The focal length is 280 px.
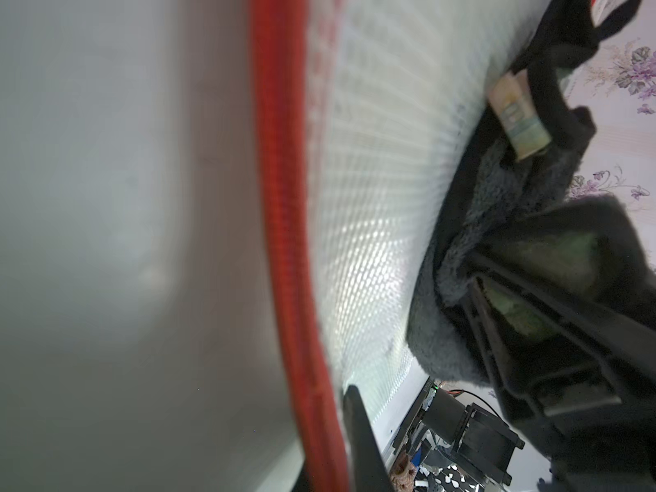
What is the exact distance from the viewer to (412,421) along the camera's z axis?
1.382 feet

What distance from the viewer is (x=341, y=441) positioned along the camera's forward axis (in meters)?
0.07

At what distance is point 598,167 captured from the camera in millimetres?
527

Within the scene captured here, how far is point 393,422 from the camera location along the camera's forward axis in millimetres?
321

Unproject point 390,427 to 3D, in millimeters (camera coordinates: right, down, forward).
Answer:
(72, 194, 313)

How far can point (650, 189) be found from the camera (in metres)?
0.48

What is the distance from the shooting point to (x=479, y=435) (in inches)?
17.17

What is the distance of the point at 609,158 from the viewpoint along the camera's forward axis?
516mm

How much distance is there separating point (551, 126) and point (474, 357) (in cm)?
10.4

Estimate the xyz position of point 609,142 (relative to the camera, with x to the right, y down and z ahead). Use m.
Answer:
(0.565, -0.194, 0.511)

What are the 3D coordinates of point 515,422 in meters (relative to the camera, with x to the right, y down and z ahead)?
(0.083, 0.073, 0.116)

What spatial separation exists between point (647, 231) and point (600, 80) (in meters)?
0.29

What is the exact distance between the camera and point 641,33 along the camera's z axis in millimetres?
465

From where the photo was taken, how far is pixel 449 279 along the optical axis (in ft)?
0.41
